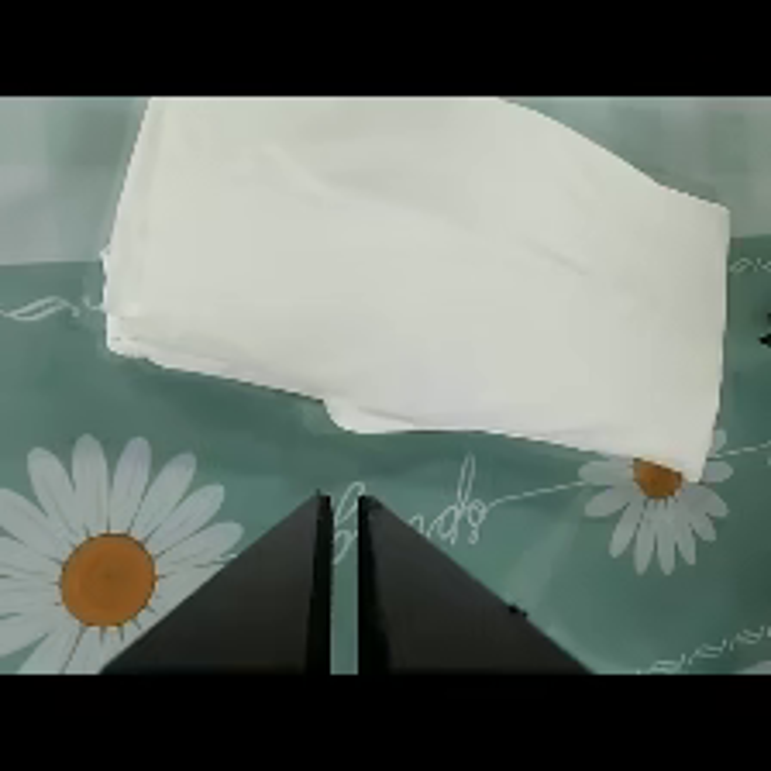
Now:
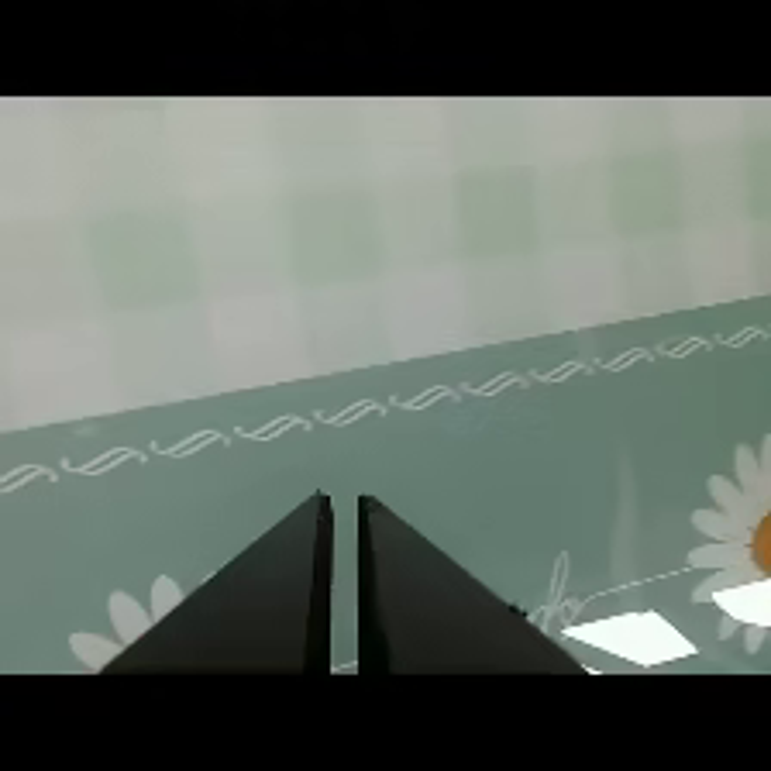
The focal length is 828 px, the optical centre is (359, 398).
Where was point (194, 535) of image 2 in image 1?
[120, 398]
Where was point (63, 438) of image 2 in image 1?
out of view
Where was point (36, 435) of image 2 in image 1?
out of view
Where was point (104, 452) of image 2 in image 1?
[35, 305]
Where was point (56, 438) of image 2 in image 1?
out of view
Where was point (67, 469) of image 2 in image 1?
out of view
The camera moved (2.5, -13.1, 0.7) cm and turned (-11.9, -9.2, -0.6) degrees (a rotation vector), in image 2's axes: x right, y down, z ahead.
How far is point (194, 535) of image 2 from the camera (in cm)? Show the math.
Match in image 1: (120, 398)
Lens distortion: small
With the camera's turn undone = (120, 398) rotated by (11.9, 9.2, 0.6) degrees = (257, 224)
Parallax in y = 224 - 535 = -311 px
Pixels from centre = 224 - 398 = -174 px
Depth = (focal length × move down - pixels from centre × move ahead) / parallax = (828 × (-13.1) - (-174) × 0.7) / (-311) = (-10846.8 - (-121.8)) / (-311) = -10725 / (-311) = 34.5 cm
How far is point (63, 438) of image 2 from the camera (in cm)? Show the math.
Match in image 1: out of view, so can't triangulate
Depth by eye ≈ 32.6 cm
